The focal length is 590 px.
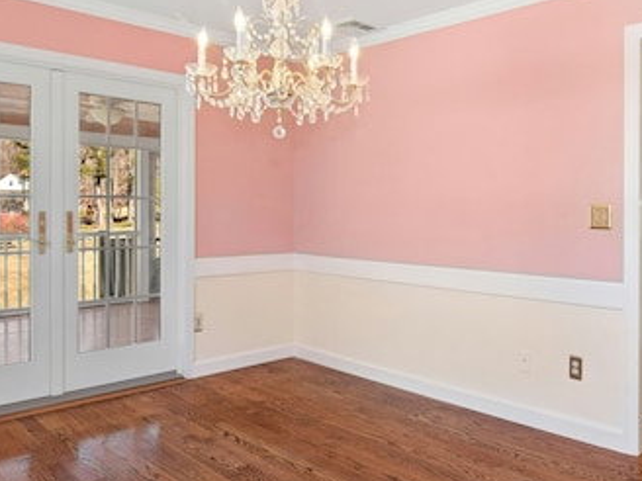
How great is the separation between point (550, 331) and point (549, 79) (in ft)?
4.97

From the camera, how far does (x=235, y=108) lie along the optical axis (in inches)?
95.6

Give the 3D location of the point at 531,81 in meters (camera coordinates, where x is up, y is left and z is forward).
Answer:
(0.98, -1.30, 3.44)

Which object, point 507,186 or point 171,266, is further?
point 171,266

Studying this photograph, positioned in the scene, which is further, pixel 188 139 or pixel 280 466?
pixel 188 139

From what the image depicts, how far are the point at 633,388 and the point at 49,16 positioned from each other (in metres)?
4.15

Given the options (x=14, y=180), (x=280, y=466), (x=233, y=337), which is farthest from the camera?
(x=233, y=337)

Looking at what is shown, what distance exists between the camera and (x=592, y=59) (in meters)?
3.13

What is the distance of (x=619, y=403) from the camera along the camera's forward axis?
3115 mm

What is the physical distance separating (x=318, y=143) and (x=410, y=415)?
2370mm

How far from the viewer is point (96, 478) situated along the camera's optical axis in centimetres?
305

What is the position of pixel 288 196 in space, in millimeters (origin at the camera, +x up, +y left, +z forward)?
(396, 260, 5184)

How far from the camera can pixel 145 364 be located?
4.52 m

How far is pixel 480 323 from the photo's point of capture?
3.80 meters

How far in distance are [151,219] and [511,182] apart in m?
2.59

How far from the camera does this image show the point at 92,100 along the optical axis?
4.16 m

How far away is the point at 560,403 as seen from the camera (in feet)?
11.1

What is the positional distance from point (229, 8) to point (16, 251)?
6.84ft

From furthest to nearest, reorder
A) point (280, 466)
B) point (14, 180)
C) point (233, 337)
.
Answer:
1. point (233, 337)
2. point (14, 180)
3. point (280, 466)

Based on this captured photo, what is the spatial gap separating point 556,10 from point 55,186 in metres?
3.35

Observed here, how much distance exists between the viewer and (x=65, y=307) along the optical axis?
4.13 metres

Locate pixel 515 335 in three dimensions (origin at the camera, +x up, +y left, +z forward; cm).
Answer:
(-59, -123, 360)

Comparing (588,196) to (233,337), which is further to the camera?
(233,337)
